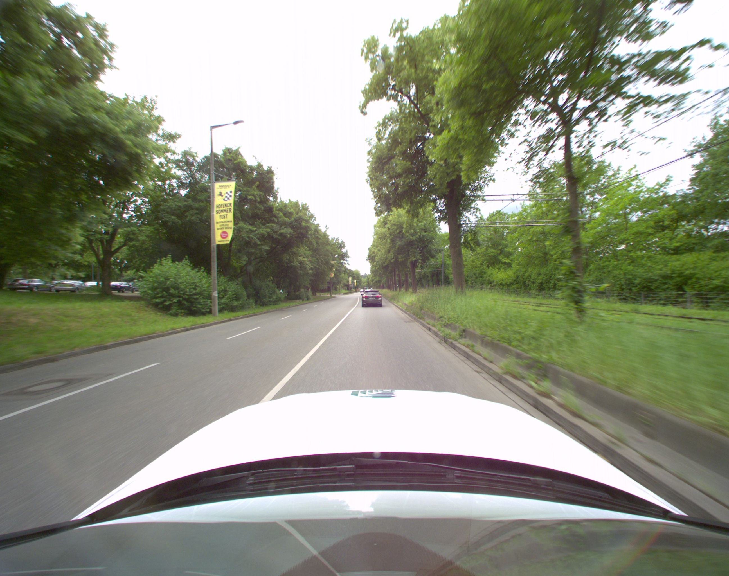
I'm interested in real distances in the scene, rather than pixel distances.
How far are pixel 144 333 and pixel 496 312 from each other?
11.7m

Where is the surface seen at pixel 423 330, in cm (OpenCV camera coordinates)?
(197, 157, 993)

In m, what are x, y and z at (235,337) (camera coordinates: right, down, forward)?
(-4.43, 1.67, 8.98)

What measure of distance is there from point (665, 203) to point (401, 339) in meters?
28.5

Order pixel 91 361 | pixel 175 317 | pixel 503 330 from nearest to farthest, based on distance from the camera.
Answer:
1. pixel 503 330
2. pixel 91 361
3. pixel 175 317

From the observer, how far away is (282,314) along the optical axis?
750 inches

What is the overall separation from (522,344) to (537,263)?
33.4m

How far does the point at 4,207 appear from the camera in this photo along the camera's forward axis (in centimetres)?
848

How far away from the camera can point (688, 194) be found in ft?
59.4

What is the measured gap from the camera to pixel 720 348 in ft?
8.85

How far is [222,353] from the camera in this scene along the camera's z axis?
263 inches

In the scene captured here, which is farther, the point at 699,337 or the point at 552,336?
the point at 552,336

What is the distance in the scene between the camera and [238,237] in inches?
821

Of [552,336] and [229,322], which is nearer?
[552,336]

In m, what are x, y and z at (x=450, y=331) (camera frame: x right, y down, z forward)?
(2.29, 1.27, 7.72)

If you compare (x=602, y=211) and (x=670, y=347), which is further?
(x=602, y=211)

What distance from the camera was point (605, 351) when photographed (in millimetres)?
3491

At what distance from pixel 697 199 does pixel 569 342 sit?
2376 centimetres

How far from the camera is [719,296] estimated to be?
14.6 meters

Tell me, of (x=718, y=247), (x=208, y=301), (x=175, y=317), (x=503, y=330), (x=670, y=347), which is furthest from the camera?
(x=718, y=247)

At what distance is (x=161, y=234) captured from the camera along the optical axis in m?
26.6

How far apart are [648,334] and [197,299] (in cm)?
1908

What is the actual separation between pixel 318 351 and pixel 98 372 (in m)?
4.38
